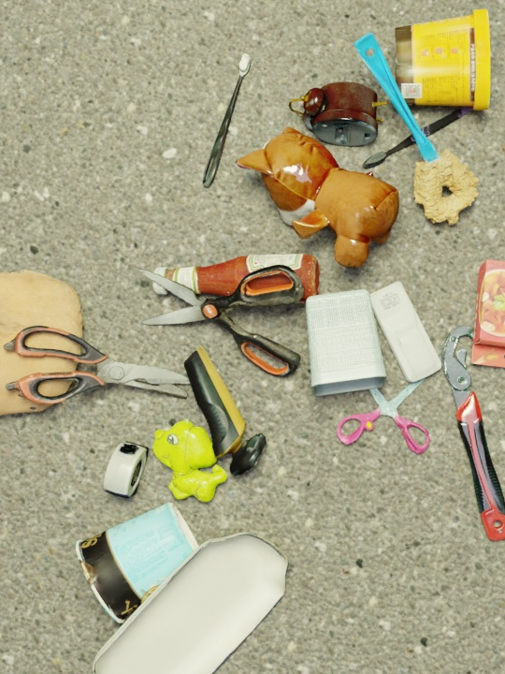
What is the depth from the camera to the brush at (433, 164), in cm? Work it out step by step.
Opposite edges: (354, 42), (472, 205)
Physical size parallel to the image plane ≈ 24.5 cm
Size in the image = √((472 − 354)² + (205 − 42)²) = 201 px
Focal length ≈ 860 px
Depth = focal length × physical size ÷ size in the image = 860 × 24.5 ÷ 201 = 104.8 cm
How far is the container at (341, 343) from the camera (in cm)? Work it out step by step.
Opposite edges: (337, 292), (351, 391)
Physical size parallel to the image plane ≈ 12.3 cm
Size in the image = √((351 − 337)² + (391 − 292)²) = 100 px
Depth = focal length × physical size ÷ size in the image = 860 × 12.3 ÷ 100 = 105.8 cm
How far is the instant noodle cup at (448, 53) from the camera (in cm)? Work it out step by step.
Opposite edges: (477, 9), (477, 110)
Physical size parallel to the image plane ≈ 12.5 cm
Size in the image = 110 − 9 = 101 px
Depth = focal length × physical size ÷ size in the image = 860 × 12.5 ÷ 101 = 106.4 cm
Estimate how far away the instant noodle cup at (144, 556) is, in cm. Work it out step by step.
Opposite edges: (90, 586), (193, 534)
Physical size parallel to the image plane ≈ 13.8 cm
Size in the image = √((193 − 90)² + (586 − 534)²) = 115 px
Depth = focal length × physical size ÷ size in the image = 860 × 13.8 ÷ 115 = 103.2 cm
